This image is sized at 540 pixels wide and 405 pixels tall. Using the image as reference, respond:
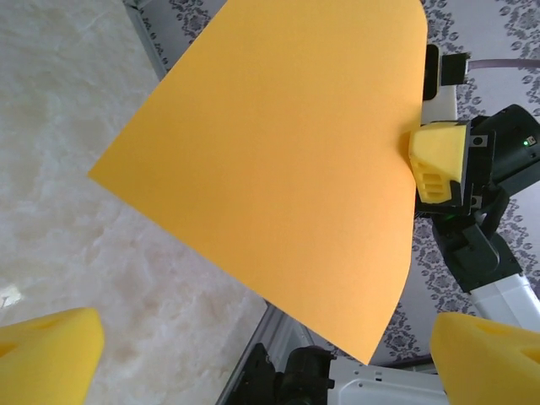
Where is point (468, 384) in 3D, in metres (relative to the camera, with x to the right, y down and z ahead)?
(0.048, 0.042, 0.078)

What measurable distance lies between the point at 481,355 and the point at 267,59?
12.6 cm

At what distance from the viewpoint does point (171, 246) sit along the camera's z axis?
498 millimetres

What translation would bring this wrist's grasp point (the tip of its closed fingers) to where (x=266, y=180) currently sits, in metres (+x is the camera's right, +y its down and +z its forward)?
(0.000, -0.046, 0.055)

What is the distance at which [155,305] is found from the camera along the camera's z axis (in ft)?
1.418

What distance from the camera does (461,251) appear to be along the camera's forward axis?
1.031 ft

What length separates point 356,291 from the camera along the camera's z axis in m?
0.166

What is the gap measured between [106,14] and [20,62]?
9.16 inches

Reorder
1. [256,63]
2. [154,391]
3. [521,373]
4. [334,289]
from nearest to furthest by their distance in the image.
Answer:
[521,373] → [256,63] → [334,289] → [154,391]

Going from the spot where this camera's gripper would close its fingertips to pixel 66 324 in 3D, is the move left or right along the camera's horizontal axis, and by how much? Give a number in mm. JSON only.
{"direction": "left", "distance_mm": 48}

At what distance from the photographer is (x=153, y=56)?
659 millimetres

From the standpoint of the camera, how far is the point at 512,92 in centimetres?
56.7

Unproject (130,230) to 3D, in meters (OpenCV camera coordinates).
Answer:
(-0.177, 0.033, 0.438)

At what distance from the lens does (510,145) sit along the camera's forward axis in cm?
27.5

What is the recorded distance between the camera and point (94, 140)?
0.436m

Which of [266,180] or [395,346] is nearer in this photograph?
[266,180]

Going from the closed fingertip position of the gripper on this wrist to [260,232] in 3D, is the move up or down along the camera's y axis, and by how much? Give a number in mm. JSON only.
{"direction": "up", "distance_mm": 22}

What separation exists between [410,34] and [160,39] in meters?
0.661

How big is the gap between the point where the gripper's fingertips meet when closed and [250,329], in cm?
54.9

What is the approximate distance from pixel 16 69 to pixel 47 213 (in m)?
0.171

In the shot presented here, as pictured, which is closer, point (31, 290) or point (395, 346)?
point (31, 290)

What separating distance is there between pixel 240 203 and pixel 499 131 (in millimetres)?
250

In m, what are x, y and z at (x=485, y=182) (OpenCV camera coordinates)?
(0.151, -0.016, 0.225)

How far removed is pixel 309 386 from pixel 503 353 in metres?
0.431

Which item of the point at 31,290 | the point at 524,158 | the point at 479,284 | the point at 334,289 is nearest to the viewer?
the point at 334,289

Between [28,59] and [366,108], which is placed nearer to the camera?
[366,108]

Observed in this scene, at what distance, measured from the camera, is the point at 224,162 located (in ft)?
0.468
